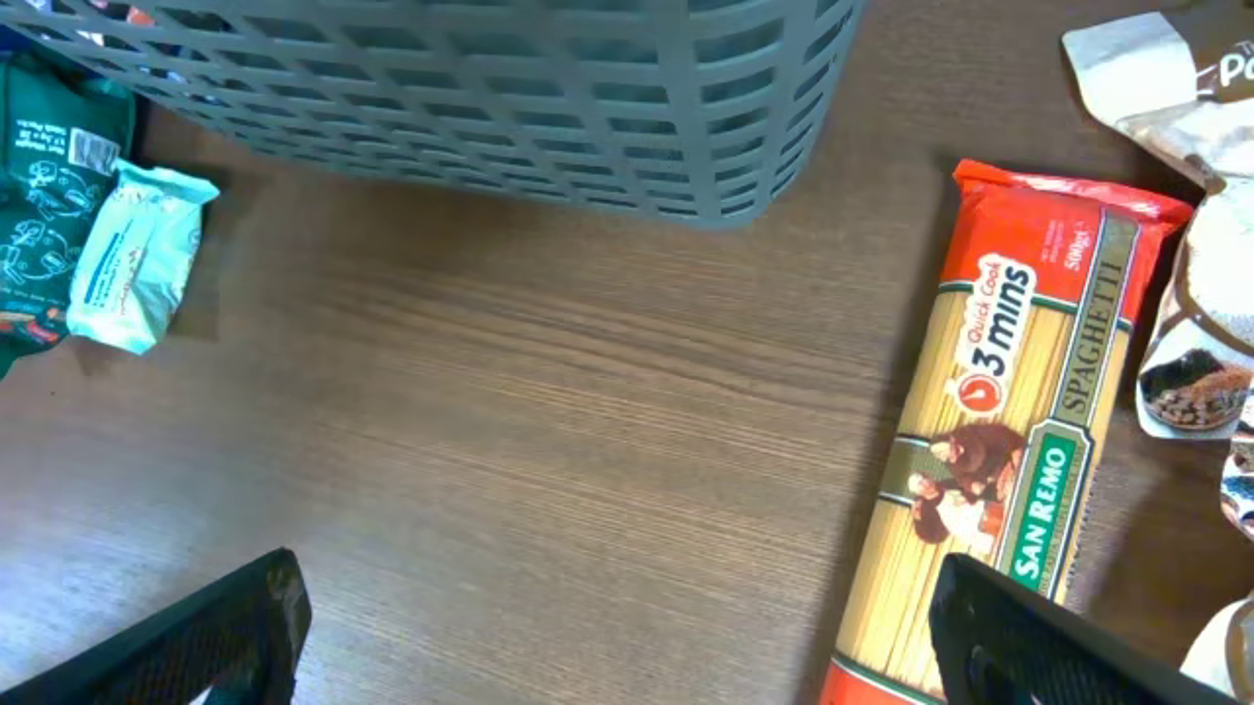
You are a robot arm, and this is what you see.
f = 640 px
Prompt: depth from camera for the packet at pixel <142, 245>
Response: Maybe 405 mm.

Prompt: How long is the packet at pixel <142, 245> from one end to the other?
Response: Looks like 121 mm.

